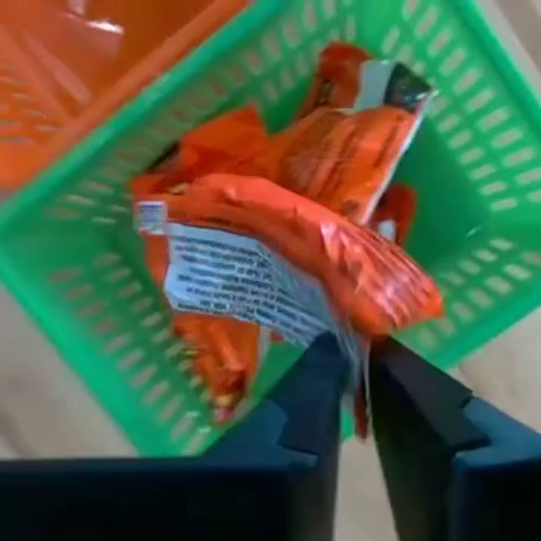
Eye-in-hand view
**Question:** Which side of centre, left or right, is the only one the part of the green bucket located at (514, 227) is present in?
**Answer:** Right

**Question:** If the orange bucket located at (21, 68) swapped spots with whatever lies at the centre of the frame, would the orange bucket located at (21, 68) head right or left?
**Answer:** Right

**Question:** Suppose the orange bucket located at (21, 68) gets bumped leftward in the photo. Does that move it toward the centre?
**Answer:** No

